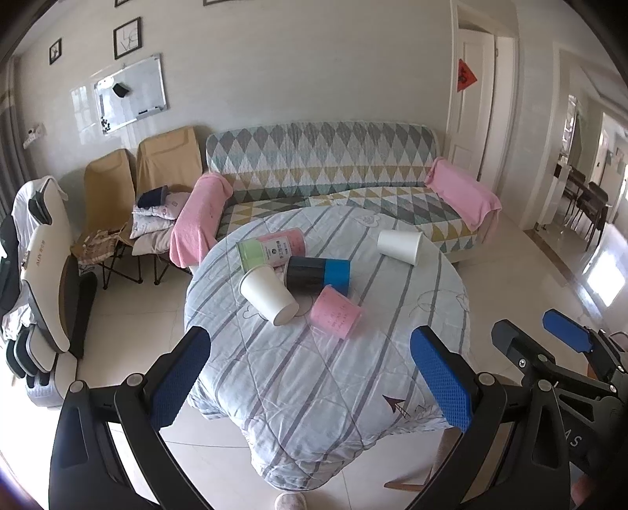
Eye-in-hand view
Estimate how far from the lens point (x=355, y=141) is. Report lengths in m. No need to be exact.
Approximately 1.38 m.

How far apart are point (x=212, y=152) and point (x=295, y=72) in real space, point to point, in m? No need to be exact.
~0.73 m

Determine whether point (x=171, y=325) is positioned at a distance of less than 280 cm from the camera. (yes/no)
yes

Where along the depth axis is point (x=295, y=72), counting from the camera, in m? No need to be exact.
Approximately 1.19 m.

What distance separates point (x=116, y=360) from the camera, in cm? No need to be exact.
98 cm or so.

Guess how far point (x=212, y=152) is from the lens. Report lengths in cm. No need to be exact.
The camera is 128 cm from point (x=212, y=152).

